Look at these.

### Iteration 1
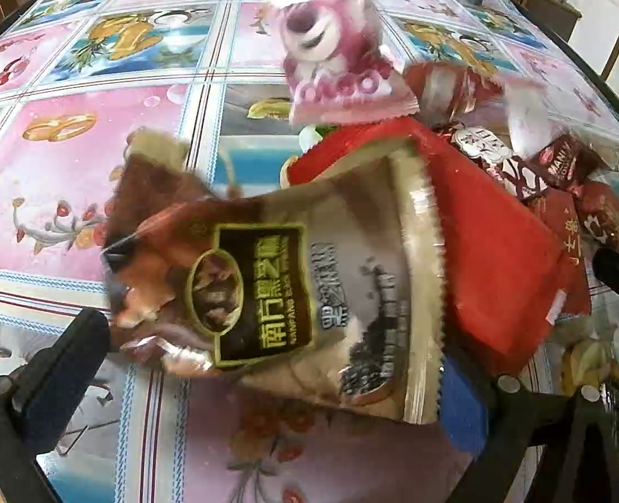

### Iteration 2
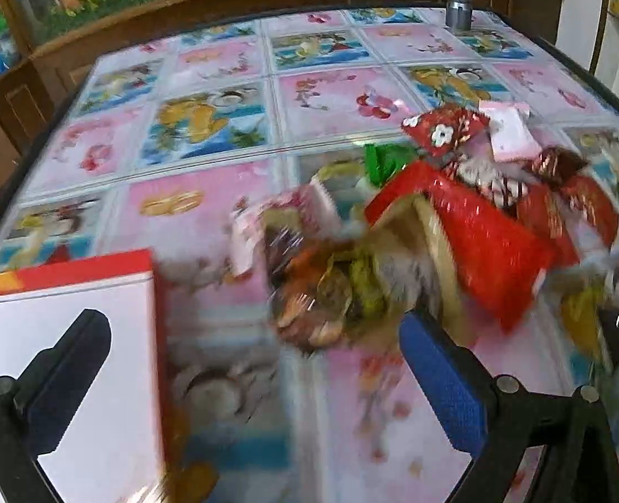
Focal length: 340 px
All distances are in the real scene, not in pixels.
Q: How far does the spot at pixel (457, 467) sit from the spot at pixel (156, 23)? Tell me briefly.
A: Roughly 134 cm.
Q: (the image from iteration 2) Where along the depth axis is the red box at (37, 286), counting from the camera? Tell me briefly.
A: Depth: 18 cm.
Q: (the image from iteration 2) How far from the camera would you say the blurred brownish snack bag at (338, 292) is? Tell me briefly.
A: Estimated at 16 cm.
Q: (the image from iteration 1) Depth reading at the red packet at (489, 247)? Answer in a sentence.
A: Its depth is about 10 cm.
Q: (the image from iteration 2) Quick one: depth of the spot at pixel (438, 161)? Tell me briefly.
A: 26 cm, roughly.
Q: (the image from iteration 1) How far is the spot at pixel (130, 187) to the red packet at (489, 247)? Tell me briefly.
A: About 11 cm apart.
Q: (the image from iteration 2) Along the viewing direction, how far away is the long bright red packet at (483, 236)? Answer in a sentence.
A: It's roughly 18 cm from the lens.
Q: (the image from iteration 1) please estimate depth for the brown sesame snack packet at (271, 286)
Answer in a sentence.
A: I'd estimate 9 cm.
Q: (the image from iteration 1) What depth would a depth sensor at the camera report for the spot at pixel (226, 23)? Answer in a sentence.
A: It's about 23 cm away.
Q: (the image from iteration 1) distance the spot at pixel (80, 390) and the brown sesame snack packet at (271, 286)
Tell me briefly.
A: Roughly 6 cm.
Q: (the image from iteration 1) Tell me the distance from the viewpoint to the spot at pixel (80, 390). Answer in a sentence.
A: I'd estimate 8 cm.
